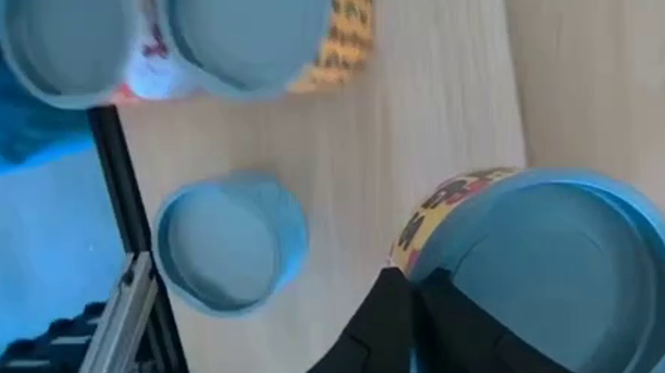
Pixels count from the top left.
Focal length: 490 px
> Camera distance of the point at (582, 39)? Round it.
The camera is 22 centimeters from the point at (582, 39).
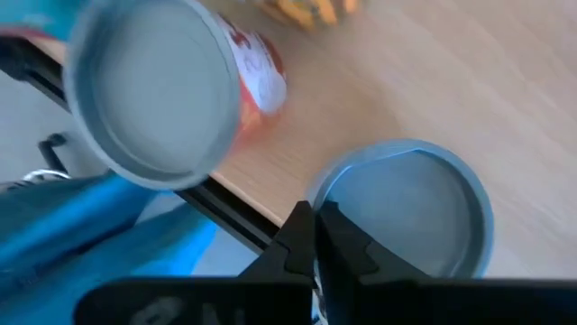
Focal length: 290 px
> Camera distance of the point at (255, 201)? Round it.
The camera is 16 centimeters from the point at (255, 201).
